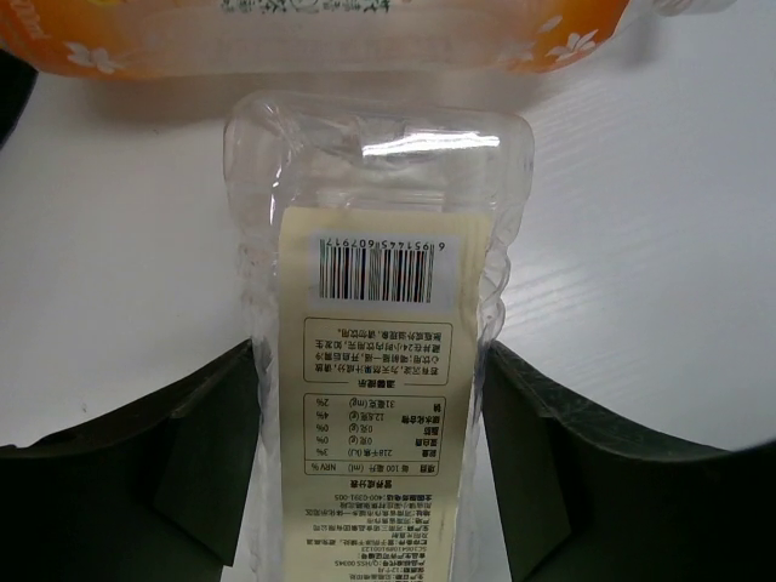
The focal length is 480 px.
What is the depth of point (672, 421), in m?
0.23
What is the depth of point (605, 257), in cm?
20.7
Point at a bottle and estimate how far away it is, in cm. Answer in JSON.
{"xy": [125, 39], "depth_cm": 12.2}
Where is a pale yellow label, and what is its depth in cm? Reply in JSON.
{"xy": [381, 285], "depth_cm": 11.9}
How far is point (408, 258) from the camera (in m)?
0.12
